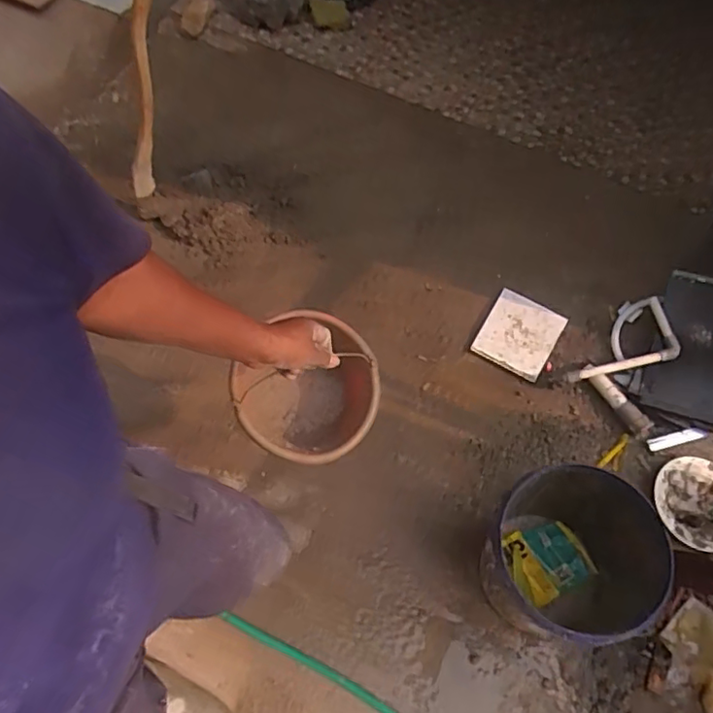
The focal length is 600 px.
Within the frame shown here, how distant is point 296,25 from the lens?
2.083 meters

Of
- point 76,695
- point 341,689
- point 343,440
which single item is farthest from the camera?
point 341,689

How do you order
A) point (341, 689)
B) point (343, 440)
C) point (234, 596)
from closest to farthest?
1. point (234, 596)
2. point (343, 440)
3. point (341, 689)

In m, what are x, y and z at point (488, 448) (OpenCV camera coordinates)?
(0.348, 0.243, 1.581)

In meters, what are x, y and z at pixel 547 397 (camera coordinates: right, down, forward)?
(0.534, 0.116, 1.673)

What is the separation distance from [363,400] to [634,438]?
980 millimetres

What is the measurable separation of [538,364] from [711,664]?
0.809m

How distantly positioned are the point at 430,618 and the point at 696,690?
601 mm

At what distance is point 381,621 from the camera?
4.544ft

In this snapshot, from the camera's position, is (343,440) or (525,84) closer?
(343,440)

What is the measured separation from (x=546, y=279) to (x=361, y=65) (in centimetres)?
99.4

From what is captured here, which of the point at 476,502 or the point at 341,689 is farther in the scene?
the point at 476,502

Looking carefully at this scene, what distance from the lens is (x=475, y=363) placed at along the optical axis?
5.591ft

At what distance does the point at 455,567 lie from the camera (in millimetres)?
1429

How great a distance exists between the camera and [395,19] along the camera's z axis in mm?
2198

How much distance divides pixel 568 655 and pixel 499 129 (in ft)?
5.079

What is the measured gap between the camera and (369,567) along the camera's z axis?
4.734 feet

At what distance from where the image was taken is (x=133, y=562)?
439 mm

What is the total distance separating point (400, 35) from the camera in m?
2.196

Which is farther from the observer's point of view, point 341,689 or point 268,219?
point 268,219

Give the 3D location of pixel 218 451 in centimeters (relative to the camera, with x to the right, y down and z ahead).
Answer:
(-36.6, 25.1, 158.2)

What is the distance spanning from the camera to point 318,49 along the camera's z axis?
2.087 meters

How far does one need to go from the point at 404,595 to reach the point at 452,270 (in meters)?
0.917
